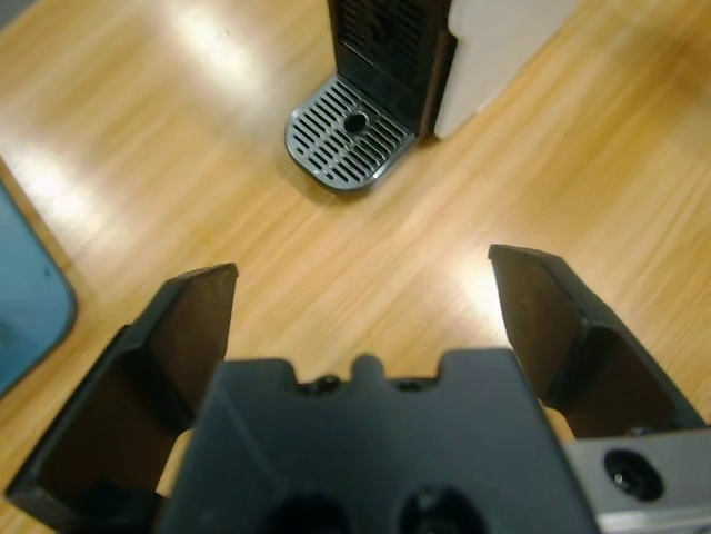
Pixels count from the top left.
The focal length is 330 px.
To grasp the drip tray at pixel 341,136, what opening width is needed? Give it in cm.
=> Approximately 8.3 cm.
